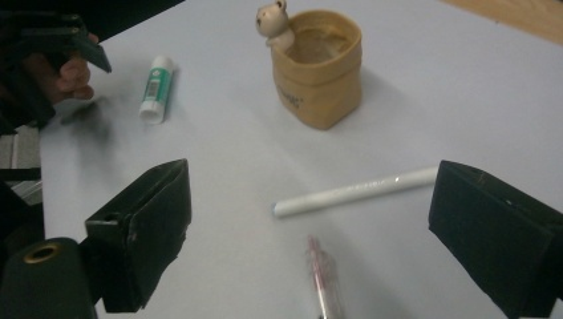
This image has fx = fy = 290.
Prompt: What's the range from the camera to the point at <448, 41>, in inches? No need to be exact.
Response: 12 inches

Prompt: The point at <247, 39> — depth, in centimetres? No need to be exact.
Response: 39 centimetres

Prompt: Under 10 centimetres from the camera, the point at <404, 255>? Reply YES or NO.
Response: NO

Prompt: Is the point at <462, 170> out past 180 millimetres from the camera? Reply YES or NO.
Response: NO

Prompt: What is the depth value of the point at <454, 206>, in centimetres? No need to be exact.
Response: 8 centimetres

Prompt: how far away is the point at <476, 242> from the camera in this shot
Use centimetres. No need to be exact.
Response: 7 centimetres

